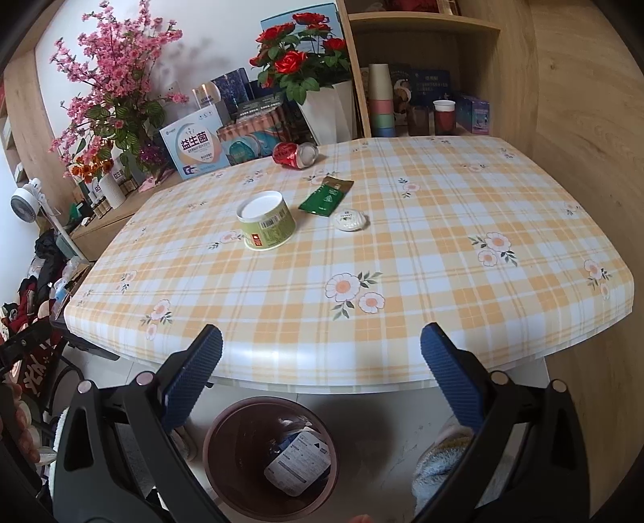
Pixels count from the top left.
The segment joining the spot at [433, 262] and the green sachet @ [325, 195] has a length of 20.8 cm.
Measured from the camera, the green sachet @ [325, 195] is 39.7 cm away.
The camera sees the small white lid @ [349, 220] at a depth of 33.4 cm.
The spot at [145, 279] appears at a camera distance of 37.3 cm.
